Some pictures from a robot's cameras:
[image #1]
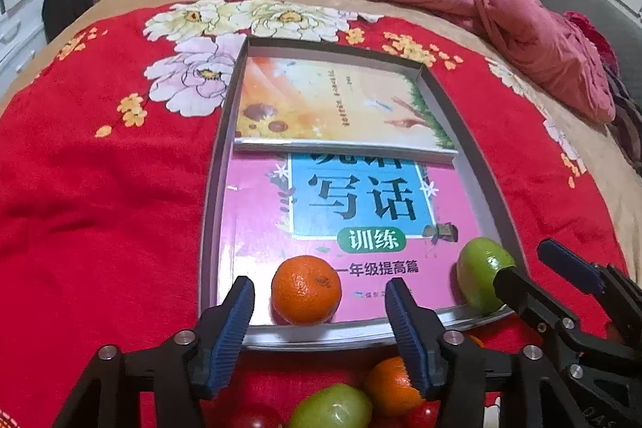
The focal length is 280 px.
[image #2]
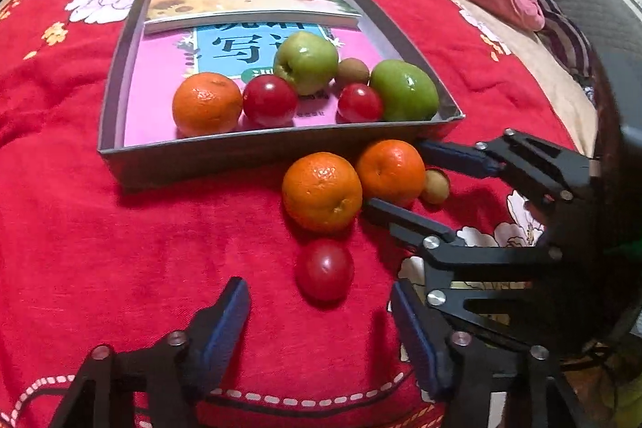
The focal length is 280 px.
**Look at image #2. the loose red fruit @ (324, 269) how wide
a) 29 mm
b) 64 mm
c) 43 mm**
a)

